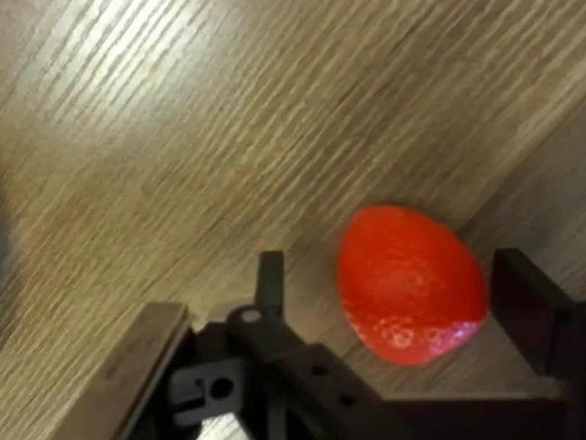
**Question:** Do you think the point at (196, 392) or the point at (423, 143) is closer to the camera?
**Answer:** point at (196, 392)

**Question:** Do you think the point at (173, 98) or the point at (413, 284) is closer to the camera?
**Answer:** point at (413, 284)

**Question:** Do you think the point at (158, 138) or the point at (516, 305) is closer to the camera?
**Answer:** point at (516, 305)

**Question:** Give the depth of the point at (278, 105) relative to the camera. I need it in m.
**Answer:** 0.17

